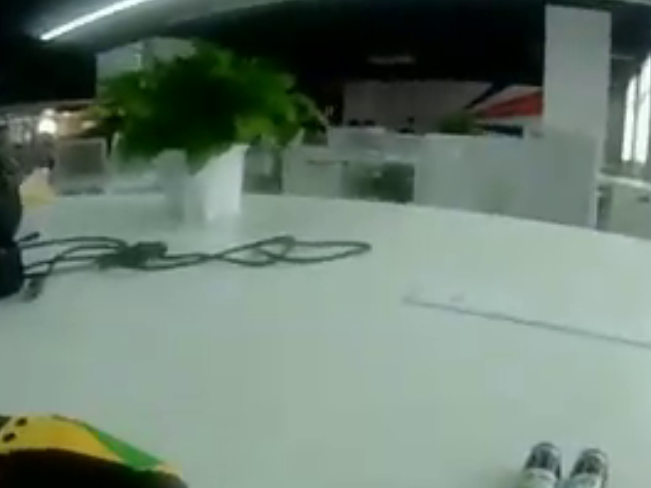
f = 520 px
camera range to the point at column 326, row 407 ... 27.6 cm
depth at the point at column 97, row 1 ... 440.2 cm
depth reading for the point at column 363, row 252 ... 64.7 cm
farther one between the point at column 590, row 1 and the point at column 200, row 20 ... the point at column 200, row 20
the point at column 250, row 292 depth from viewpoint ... 48.8 cm
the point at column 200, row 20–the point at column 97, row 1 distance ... 117.5 cm
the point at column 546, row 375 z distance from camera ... 31.0 cm
